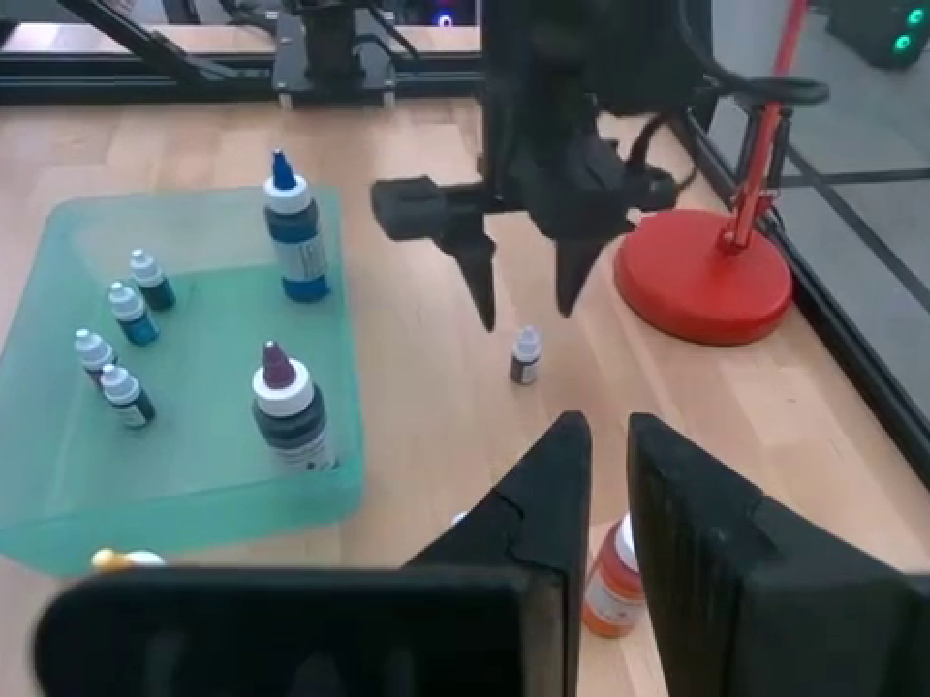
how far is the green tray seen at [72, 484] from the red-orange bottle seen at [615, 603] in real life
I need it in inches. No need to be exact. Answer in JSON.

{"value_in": 12}

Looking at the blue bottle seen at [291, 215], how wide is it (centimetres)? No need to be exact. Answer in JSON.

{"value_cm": 3}

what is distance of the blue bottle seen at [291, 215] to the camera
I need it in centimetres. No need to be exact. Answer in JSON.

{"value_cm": 42}

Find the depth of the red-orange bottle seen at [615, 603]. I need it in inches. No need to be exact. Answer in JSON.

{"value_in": 12}

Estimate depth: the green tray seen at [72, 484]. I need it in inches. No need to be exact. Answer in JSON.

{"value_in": 14}

